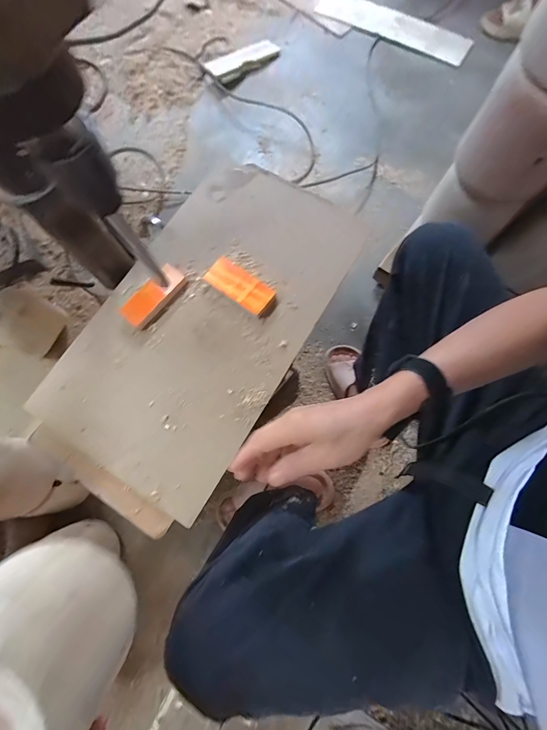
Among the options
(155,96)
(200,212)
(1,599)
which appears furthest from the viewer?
(155,96)

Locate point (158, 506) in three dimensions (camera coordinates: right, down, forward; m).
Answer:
(-0.158, 0.194, 0.432)

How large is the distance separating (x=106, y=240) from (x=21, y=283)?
1.696 ft

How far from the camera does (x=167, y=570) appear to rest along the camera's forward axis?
0.669 meters

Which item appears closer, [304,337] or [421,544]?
[421,544]

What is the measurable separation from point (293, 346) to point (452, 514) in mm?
289

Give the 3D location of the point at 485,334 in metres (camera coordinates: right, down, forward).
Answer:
(0.198, -0.028, 0.294)

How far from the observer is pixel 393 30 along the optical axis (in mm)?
1055

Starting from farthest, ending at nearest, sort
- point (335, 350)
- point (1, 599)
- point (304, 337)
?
point (335, 350) > point (304, 337) > point (1, 599)

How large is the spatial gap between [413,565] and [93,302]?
903 mm

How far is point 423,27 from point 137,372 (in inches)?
57.67

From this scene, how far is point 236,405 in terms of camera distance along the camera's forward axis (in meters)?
0.463

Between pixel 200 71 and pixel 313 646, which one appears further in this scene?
pixel 200 71

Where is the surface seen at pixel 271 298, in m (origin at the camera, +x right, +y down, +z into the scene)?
(-0.002, -0.105, 0.497)

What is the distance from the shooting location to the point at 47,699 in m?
0.184

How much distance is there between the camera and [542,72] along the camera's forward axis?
1.281 feet

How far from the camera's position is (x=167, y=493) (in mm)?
435

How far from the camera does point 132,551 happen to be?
0.651m

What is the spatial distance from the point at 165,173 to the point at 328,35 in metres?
0.783

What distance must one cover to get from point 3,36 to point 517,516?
440 millimetres

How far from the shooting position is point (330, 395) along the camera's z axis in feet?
2.514

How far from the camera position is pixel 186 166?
2.981ft

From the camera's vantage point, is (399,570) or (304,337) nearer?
(399,570)
